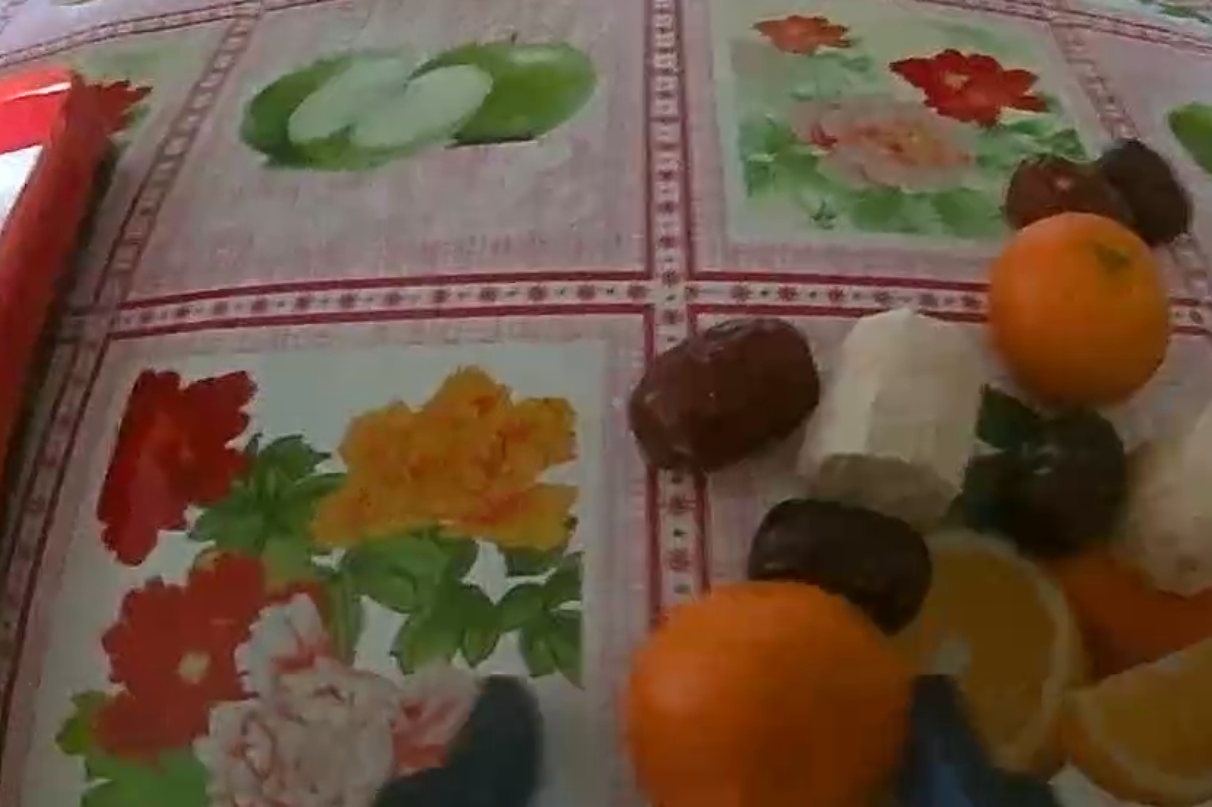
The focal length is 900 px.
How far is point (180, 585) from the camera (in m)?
0.13
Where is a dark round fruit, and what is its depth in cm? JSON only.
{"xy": [843, 550], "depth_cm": 12.7}
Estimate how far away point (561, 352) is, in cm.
15.7
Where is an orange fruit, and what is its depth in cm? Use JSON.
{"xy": [770, 701], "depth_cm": 10.3}
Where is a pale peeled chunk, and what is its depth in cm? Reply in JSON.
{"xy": [891, 431], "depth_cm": 12.7}
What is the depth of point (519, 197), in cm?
17.5
